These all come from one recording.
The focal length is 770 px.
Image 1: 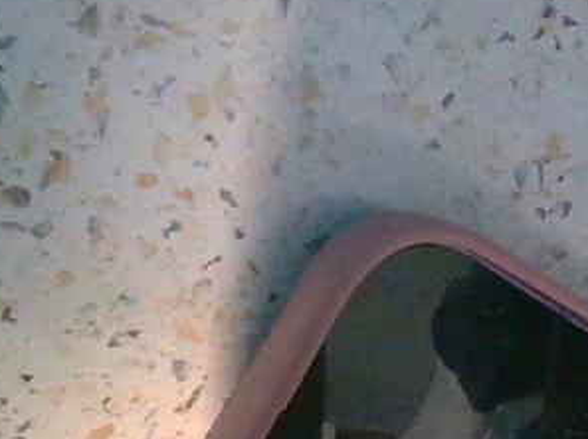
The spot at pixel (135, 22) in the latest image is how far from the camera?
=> About 86 millimeters
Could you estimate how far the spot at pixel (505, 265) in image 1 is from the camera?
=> About 104 millimeters
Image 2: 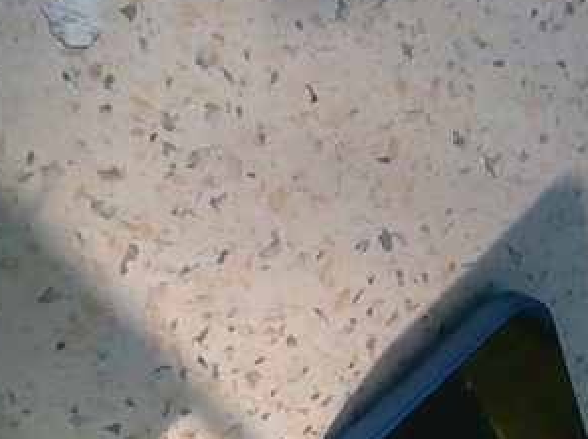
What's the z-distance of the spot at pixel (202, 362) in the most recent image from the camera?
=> About 135 millimeters
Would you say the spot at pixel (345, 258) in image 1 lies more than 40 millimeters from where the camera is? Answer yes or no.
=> Yes
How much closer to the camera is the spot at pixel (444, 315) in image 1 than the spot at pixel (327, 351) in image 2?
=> 52 millimeters
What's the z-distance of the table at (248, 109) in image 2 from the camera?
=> About 130 millimeters
